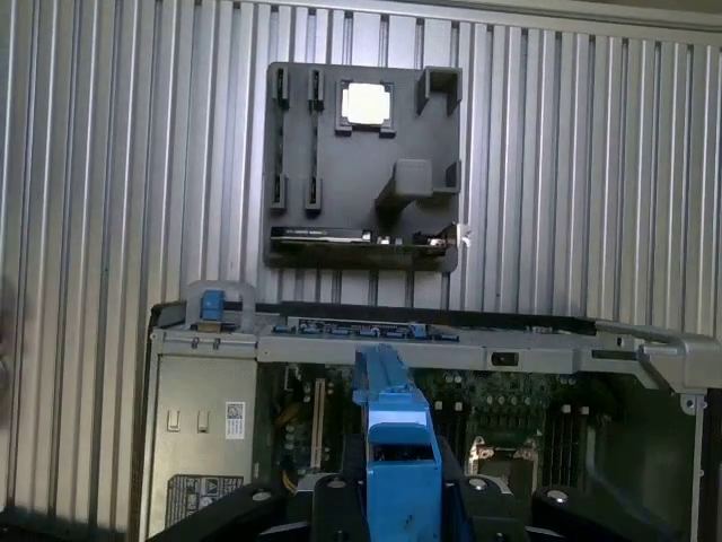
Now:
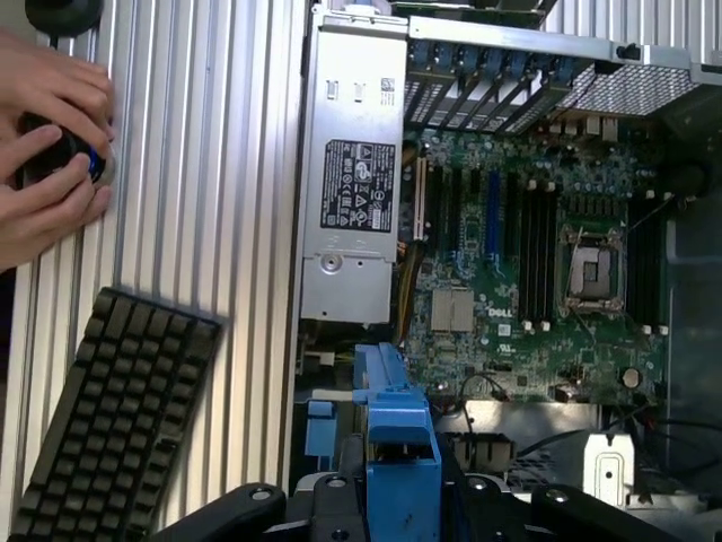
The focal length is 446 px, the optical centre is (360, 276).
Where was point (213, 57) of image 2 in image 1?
[107, 263]
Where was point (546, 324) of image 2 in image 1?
out of view
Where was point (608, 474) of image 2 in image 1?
out of view
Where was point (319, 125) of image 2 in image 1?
[161, 460]
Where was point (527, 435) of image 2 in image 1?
out of view
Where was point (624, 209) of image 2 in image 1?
[541, 417]
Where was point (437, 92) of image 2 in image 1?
hidden
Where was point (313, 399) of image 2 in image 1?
out of view
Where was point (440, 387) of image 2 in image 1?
out of view
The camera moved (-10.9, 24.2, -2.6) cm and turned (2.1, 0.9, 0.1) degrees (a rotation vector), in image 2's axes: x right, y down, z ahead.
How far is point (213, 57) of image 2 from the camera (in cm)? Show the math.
In image 1: (107, 263)
Lens distortion: small
Corrected for the turn = (107, 263) rotated by (-2.1, -0.9, -0.1) degrees = (98, 280)
Parallax in y = 280 − 57 = 223 px
Pixels from centre = 280 − 276 = 4 px
Depth = (focal length × move down − pixels from centre × move ahead) / parallax = (446 × 24.2 − 4 × (-2.6)) / 223 = (10793.2 − (-10.4)) / 223 = 10803.6 / 223 = 48.4 cm
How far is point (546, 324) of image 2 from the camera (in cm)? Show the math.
In image 1: out of view, so can't triangulate
Estimated depth ≈ 46.3 cm
